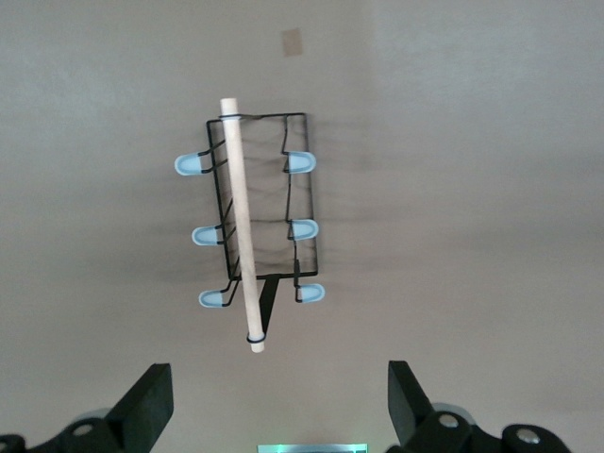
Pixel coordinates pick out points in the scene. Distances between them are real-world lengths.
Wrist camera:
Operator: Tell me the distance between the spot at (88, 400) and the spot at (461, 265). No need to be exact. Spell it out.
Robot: sixty-five centimetres
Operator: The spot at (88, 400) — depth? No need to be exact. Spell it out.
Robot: sixty-two centimetres
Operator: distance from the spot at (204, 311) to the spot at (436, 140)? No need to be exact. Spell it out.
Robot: forty-two centimetres
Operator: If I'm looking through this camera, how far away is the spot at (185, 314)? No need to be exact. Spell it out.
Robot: fifty-seven centimetres
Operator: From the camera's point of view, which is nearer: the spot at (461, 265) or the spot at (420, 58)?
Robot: the spot at (420, 58)
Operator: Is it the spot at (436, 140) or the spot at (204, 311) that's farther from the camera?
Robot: the spot at (204, 311)
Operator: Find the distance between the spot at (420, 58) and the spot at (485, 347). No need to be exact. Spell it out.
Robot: forty-four centimetres
